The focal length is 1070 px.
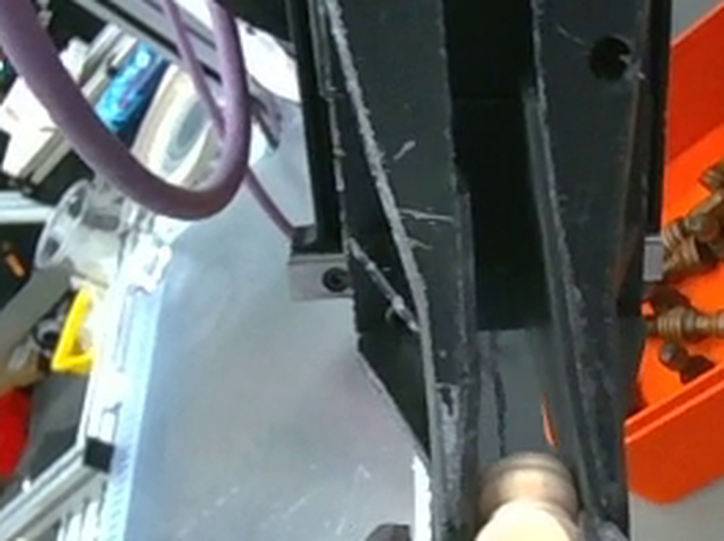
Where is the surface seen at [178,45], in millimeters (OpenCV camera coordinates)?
(-144, -180, 927)

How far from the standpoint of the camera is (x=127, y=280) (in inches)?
42.80

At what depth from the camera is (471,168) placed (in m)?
0.209

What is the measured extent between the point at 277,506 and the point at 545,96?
561mm

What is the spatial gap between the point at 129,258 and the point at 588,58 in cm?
96.2

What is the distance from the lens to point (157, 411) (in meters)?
0.931

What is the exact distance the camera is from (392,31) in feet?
0.586

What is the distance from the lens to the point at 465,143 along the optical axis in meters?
0.208

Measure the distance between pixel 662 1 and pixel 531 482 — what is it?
89mm

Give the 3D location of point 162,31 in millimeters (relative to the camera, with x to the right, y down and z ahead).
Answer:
(-157, -191, 930)

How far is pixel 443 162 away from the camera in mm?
173

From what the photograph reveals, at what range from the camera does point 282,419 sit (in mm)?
747

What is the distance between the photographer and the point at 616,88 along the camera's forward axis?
0.175 m

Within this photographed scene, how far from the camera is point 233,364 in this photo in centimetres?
85.2

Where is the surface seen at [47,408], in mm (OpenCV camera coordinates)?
(-1091, 494, 3922)

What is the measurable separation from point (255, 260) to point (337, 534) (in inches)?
13.05

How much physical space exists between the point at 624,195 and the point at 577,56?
2.4 centimetres
